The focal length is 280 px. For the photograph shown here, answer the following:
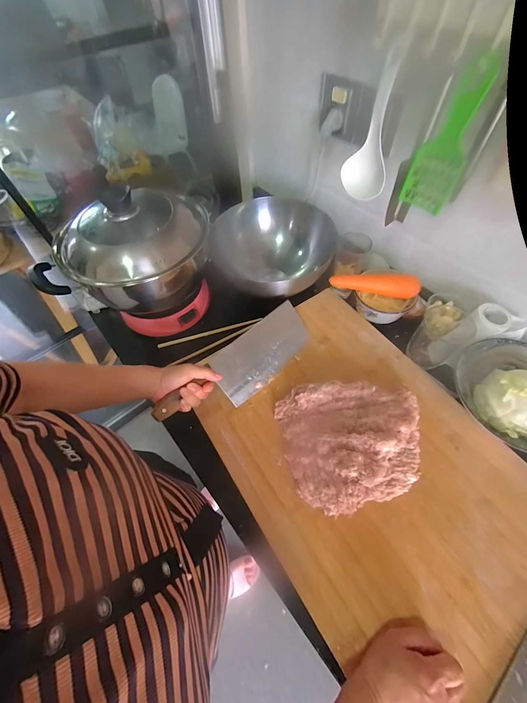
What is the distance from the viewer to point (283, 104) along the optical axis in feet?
2.025

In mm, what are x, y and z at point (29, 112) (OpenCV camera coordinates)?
(-1150, -1177, 1393)

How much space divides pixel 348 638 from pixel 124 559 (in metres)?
0.331

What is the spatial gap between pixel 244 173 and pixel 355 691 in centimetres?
100.8

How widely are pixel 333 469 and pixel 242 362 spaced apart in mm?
235

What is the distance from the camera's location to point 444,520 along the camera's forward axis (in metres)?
0.410

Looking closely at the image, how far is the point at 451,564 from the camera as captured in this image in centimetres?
38.4

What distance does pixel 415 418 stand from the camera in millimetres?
453

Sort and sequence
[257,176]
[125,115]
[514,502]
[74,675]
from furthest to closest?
1. [125,115]
2. [257,176]
3. [514,502]
4. [74,675]

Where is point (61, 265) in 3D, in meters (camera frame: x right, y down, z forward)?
(-0.317, -0.134, 0.444)

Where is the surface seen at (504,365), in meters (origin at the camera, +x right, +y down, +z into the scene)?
(0.398, 0.023, 0.466)

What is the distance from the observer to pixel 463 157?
0.368 meters

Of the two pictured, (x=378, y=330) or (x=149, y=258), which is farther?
(x=378, y=330)

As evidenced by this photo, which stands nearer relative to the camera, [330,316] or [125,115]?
[330,316]

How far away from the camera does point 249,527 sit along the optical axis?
0.440 meters

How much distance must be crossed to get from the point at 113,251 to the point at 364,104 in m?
0.487

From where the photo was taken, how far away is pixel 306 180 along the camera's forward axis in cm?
68.5

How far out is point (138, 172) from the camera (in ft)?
2.828

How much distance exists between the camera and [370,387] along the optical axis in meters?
0.491

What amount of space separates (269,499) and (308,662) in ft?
2.541

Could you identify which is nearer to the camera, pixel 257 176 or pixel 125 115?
pixel 257 176

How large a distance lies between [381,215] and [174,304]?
1.463 ft

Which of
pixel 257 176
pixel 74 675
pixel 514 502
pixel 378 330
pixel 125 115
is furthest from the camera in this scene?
pixel 125 115
